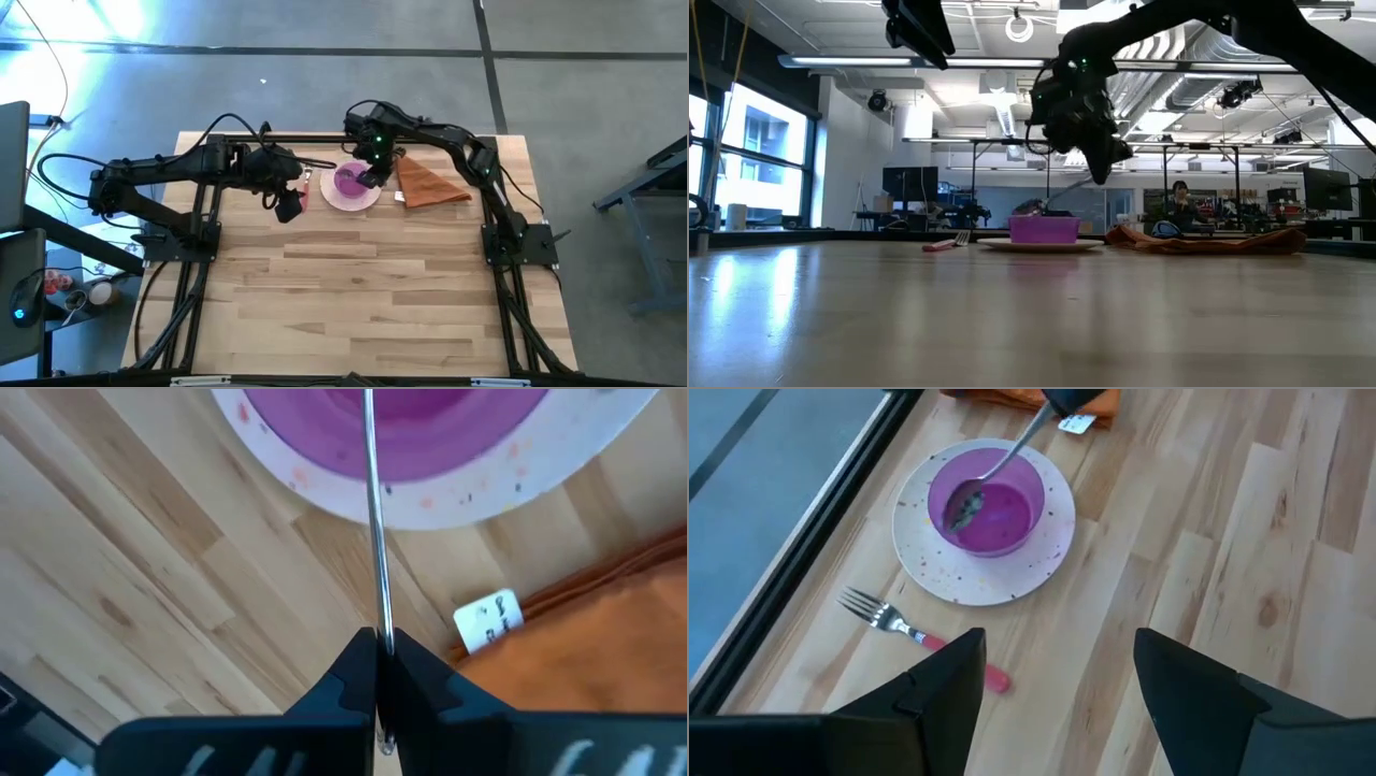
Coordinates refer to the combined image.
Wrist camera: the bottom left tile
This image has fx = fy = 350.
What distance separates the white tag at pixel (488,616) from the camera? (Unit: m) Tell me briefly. Somewhere near 0.203 m.
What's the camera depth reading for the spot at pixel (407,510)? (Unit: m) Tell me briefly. About 0.188 m from the camera.
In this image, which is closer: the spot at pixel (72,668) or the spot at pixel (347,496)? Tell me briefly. The spot at pixel (347,496) is closest.
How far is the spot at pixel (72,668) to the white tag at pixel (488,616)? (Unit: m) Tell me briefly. Roughly 0.414 m in a straight line.
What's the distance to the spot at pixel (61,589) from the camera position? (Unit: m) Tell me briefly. I'd estimate 0.307 m.
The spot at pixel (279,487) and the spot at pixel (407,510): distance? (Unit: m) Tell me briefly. About 0.079 m, straight-line.
